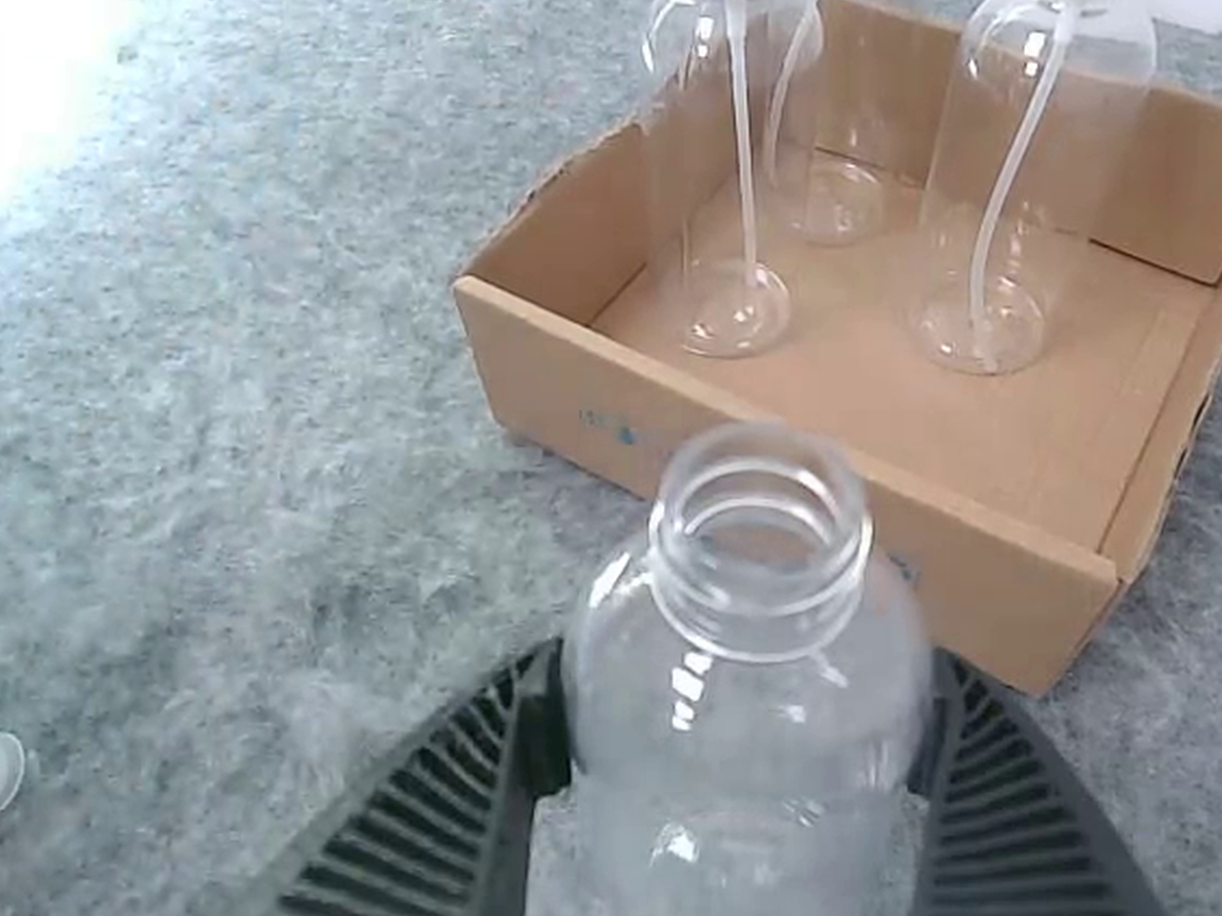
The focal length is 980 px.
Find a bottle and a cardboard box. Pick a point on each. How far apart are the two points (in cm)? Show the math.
Bottle: pixel (1055, 57), depth ≈ 20.9 cm
Cardboard box: pixel (1021, 489), depth ≈ 25.9 cm
Gap in the image plane ≈ 9.3 cm
Depth gap = 25.9 - 20.9 = 5.0 cm
Total distance = sqrt(gap in the image plane^2 + depth gap^2) = sqrt(9.3^2 + 5.0^2) = 10.6 cm
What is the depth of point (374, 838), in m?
0.09
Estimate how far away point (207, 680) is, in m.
0.23
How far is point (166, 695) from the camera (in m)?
0.23
